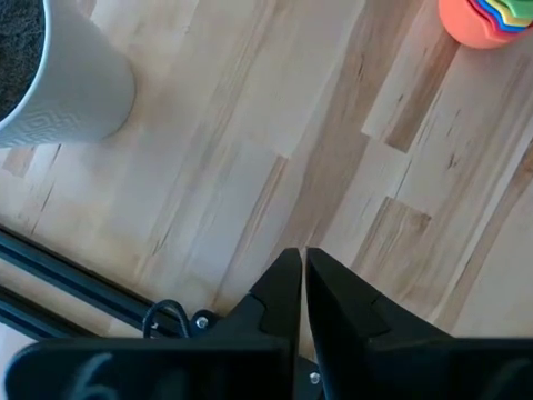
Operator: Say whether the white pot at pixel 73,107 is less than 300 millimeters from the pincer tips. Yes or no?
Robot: yes
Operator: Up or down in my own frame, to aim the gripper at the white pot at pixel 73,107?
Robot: up
